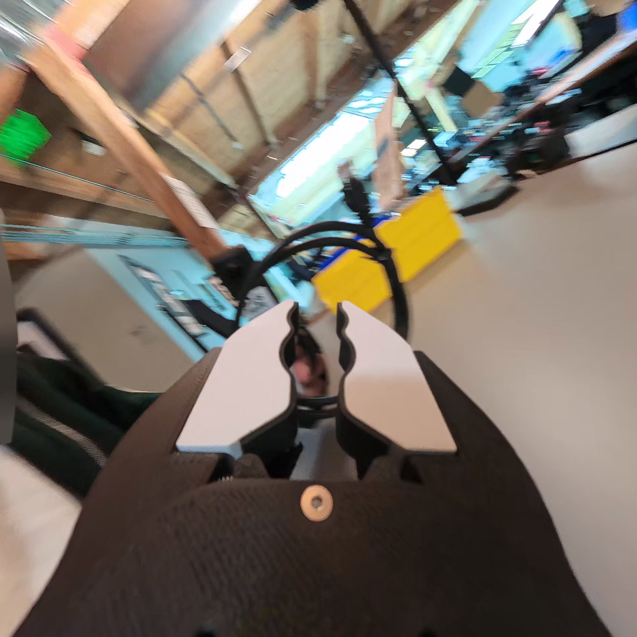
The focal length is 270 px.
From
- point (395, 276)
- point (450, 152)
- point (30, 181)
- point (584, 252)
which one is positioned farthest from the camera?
point (450, 152)

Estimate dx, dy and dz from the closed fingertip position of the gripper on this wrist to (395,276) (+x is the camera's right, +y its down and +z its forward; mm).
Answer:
(50, -20, 27)

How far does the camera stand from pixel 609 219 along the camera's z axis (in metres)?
0.259

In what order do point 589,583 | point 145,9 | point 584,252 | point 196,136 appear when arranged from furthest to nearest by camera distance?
1. point 196,136
2. point 145,9
3. point 584,252
4. point 589,583

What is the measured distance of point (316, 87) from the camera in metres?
4.863

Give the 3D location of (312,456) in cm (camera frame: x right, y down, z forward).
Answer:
(-0.6, 13.9, 26.9)

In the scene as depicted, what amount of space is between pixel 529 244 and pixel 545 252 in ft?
0.137

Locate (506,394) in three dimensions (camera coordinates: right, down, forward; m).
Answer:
(0.128, 0.051, 0.181)

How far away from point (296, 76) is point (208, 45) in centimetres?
365.2

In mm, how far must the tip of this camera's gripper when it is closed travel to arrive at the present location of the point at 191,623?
120

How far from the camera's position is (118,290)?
3.776m

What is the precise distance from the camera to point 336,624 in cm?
3.8

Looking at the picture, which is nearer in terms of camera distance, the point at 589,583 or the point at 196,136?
the point at 589,583

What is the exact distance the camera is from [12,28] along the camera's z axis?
131.3 centimetres

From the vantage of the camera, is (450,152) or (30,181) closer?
(30,181)

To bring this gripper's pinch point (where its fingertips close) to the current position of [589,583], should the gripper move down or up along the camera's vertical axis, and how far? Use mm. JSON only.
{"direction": "down", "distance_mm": 104}

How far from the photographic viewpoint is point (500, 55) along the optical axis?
188.55 inches

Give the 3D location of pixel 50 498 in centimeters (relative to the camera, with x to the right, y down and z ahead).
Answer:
(-24.4, 16.4, 24.4)

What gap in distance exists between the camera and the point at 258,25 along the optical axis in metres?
3.090

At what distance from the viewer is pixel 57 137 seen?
2.716 meters

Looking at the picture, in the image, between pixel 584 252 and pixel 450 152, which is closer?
pixel 584 252

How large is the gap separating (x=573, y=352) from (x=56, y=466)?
0.451m

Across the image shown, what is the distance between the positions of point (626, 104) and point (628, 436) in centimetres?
265.2

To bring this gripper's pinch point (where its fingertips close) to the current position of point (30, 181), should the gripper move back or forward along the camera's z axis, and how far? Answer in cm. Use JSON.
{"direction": "forward", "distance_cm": 247.7}

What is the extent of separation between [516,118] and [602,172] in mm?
2168

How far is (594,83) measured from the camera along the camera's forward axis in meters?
1.435

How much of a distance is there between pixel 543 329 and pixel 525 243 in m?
0.183
